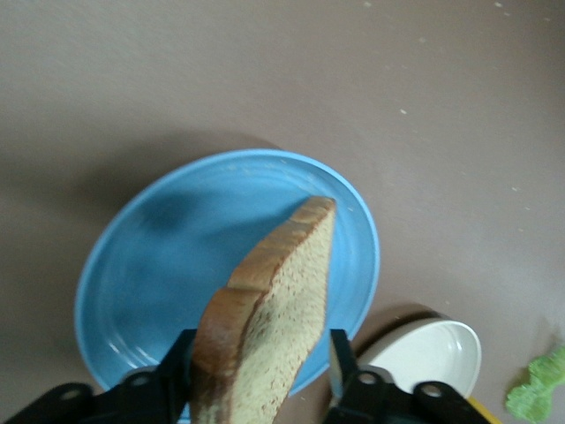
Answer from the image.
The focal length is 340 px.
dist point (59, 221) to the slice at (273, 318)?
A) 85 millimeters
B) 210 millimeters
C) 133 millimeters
C
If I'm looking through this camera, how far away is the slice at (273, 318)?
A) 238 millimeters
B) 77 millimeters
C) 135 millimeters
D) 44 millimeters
C
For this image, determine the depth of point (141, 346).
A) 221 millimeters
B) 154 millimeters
A
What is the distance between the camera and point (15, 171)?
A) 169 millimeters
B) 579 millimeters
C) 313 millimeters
A
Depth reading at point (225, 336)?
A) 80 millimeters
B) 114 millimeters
B
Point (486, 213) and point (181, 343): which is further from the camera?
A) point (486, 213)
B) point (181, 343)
A
